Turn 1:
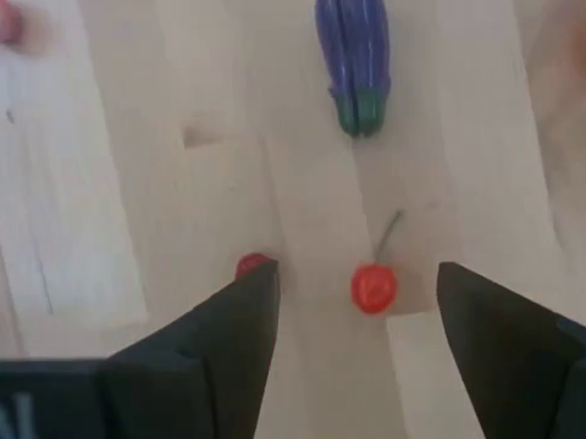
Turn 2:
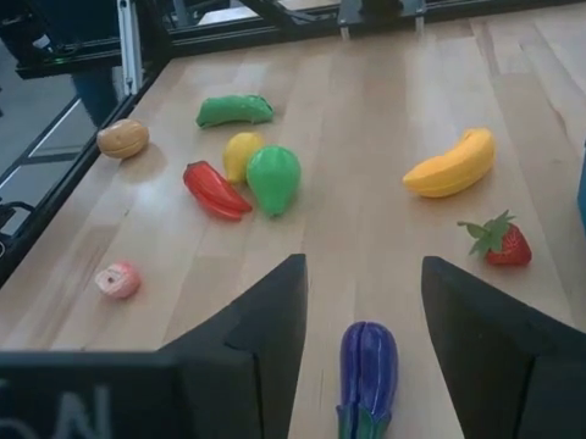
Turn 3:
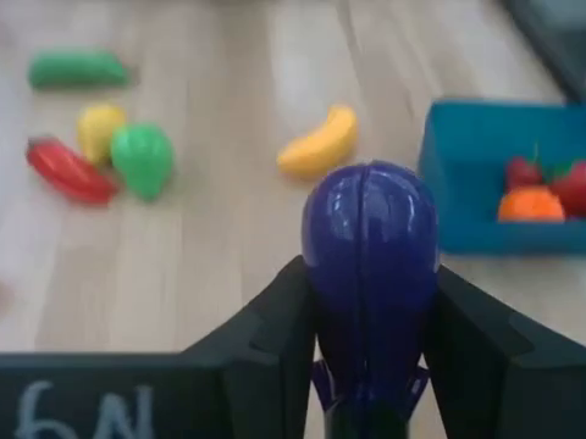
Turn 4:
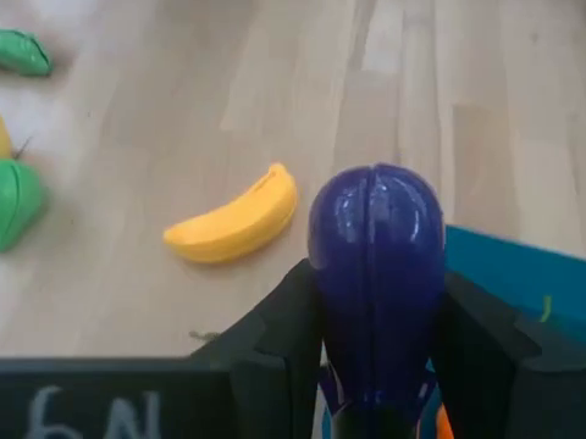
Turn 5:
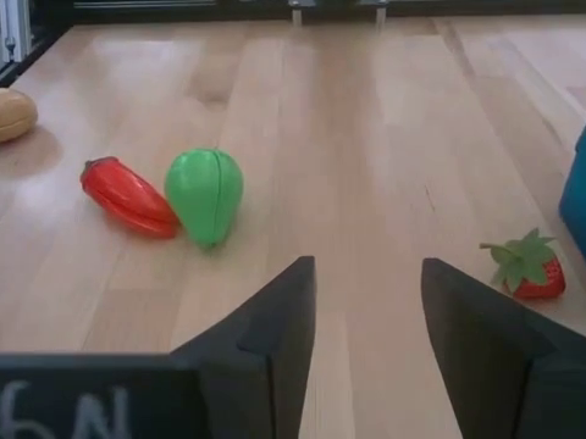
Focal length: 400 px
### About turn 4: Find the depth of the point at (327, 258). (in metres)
0.086 m

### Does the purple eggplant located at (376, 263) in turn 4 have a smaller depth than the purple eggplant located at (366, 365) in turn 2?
yes

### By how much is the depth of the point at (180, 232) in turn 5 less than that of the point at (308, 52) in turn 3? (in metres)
0.204 m

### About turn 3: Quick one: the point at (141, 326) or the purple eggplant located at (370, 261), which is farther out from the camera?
the point at (141, 326)

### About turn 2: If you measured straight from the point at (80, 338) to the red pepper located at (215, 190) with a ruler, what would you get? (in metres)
0.162 m

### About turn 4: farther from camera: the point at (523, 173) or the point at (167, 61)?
the point at (167, 61)

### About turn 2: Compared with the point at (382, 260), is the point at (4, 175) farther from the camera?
yes

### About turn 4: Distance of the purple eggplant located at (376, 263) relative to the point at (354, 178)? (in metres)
0.020 m

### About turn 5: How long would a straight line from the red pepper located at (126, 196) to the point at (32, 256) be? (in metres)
0.069 m

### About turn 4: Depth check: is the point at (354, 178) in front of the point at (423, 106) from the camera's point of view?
yes

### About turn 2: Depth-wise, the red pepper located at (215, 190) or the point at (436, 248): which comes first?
the point at (436, 248)

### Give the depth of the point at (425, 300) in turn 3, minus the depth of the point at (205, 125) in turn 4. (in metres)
-0.241 m

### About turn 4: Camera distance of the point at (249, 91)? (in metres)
0.337 m

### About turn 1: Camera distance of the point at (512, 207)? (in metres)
0.191 m

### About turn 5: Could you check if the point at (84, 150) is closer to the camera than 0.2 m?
no

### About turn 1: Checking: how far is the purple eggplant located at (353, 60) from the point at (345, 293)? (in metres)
0.119 m

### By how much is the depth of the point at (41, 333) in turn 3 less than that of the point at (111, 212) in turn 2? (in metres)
0.136 m

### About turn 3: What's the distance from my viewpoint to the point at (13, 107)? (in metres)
0.416 m

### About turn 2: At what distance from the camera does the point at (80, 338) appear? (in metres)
0.320 m

